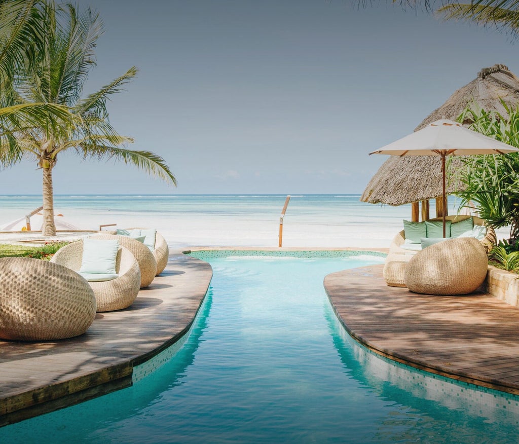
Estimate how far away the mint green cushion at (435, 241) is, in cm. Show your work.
Endpoints: (421, 249), (450, 237)
True size: about 40.3 cm
Apparent size = sqrt((450 - 421)^2 + (249 - 237)^2) = 31 px
Focal length: about 500 px
Depth = focal length * true size / apparent size = 500 * 40.3 / 31 = 650.0 cm
